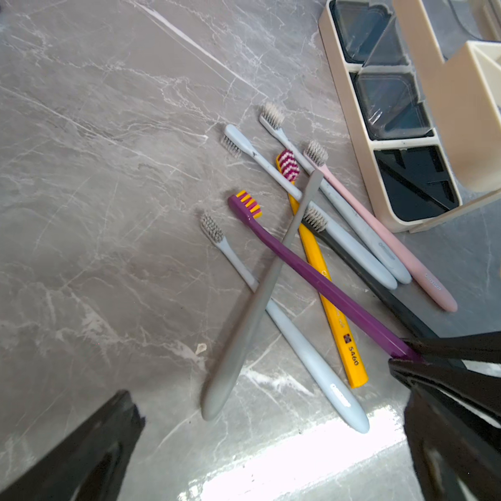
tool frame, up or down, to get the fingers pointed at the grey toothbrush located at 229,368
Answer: down
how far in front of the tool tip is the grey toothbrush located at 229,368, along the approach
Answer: around 7.2cm
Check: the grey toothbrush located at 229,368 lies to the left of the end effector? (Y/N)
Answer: Y
